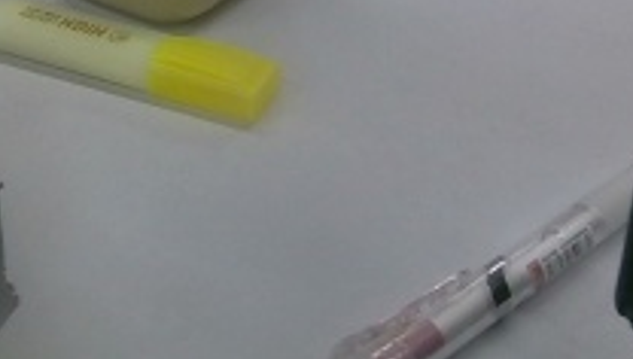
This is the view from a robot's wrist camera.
1. I need to know if the surface at (576, 327) is closer than 7 cm to the camera.
No
2. How far off is the surface at (506, 16) from whoever took this picture in cm?
27.1 cm
3. How far away does the surface at (25, 177) sit from the point where this was shot in cm?
19.2 cm
4. How far away does the surface at (524, 10) sit from the point where this was shot in cm?
27.5 cm
5. What's the z-distance of the surface at (241, 281) from the camera in cm?
17.0 cm
